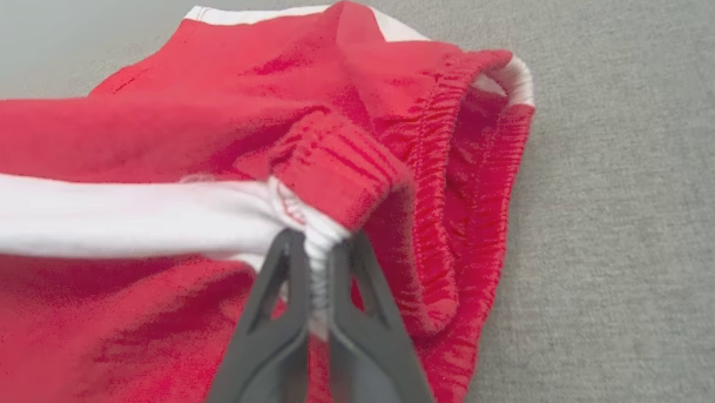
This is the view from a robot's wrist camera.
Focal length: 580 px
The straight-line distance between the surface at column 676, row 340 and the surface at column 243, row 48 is 25.0 cm.
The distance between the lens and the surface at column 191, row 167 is 13.0 cm.
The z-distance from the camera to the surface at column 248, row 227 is 11.7 cm.
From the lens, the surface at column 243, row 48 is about 32.0 cm away.
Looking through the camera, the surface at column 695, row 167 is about 19.1 cm away.
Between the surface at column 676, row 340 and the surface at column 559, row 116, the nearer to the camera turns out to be the surface at column 676, row 340.
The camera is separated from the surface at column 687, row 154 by 19.5 cm.
